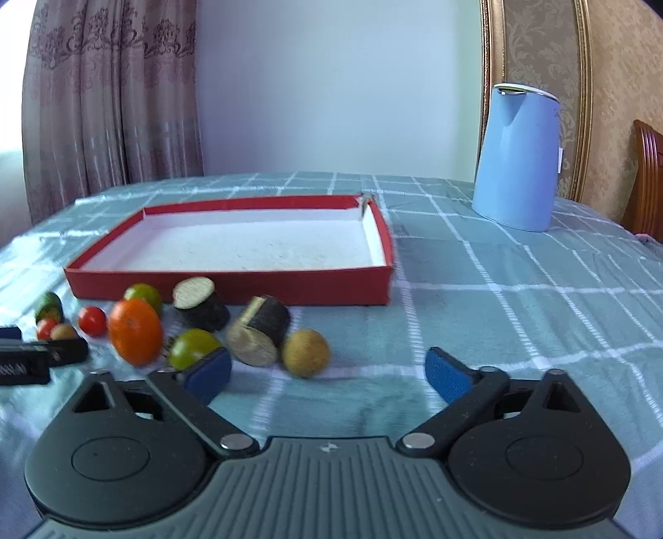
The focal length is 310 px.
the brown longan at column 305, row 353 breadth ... 2.8 cm
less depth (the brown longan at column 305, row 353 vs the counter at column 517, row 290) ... The brown longan
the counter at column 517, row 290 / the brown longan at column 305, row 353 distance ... 21.8 cm
